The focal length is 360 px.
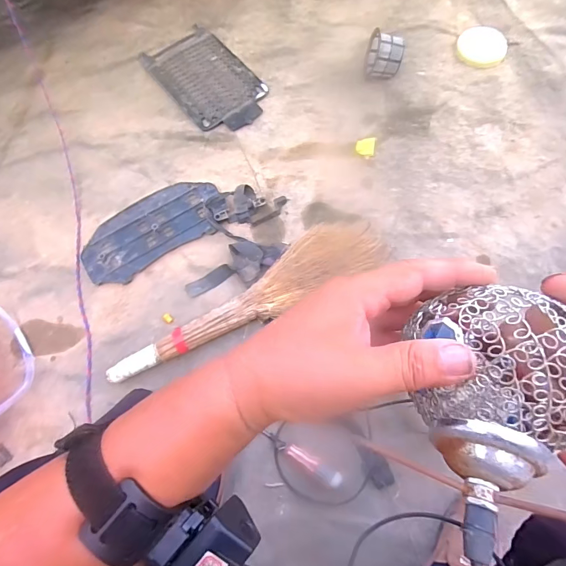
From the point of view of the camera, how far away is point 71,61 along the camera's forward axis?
3.314 ft

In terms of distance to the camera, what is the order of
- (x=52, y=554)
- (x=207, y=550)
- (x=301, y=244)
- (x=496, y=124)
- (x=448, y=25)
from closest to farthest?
1. (x=52, y=554)
2. (x=207, y=550)
3. (x=301, y=244)
4. (x=496, y=124)
5. (x=448, y=25)

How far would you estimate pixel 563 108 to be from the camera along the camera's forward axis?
929 millimetres

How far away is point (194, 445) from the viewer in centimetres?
19.7

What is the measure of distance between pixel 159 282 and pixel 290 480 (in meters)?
0.488

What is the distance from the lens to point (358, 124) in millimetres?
930

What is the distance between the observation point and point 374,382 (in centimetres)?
17.4

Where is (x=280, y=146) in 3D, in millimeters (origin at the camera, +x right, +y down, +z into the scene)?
(-6, -347, 925)

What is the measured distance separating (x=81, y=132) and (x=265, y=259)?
24.07 inches

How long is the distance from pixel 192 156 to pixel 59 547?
882 millimetres

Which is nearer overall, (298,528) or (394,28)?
(298,528)

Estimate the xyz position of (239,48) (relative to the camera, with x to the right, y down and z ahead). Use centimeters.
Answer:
(-12.1, -65.7, 101.8)

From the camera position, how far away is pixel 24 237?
863mm

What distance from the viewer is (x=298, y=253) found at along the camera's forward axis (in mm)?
765

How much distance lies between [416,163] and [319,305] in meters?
0.820

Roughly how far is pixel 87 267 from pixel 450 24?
1.182 metres

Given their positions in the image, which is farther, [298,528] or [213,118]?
[213,118]

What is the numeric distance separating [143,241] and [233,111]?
42.3 centimetres

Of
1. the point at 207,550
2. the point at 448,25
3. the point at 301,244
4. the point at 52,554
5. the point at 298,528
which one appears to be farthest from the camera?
the point at 448,25

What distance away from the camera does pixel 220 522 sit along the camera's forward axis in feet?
0.661

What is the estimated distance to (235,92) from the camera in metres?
0.972

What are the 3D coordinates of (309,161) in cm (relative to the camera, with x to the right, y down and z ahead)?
(6.6, -30.5, 91.0)

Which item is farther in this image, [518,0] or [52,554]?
[518,0]
